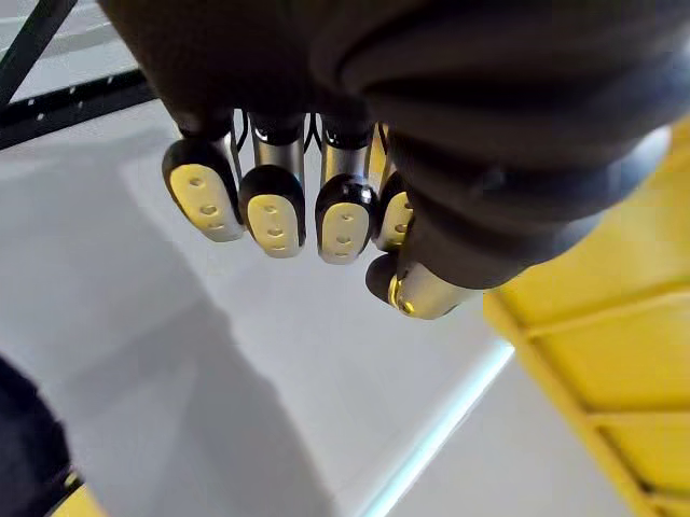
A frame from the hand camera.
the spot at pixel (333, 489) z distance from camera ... 0.680 metres
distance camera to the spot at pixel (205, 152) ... 0.102 metres
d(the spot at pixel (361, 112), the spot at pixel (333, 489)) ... 0.782 metres
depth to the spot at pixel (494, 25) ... 0.041 metres
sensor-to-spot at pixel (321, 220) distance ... 0.110 metres
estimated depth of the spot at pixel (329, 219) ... 0.108 metres
